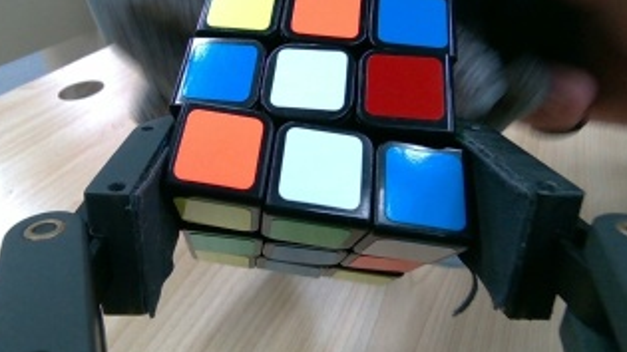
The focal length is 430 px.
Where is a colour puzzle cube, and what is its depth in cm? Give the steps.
Position in the image: (315, 179)
Edges: (176, 119), (454, 141)
Apparent size = sqrt((454 - 176)^2 + (141 - 119)^2) = 279 px
Actual size: about 6.0 cm
Distance = focal length * actual size / apparent size = 430 * 6.0 / 279 = 9.2 cm
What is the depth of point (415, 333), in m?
0.20
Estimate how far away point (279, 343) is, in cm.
20.1
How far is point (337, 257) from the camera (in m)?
0.10
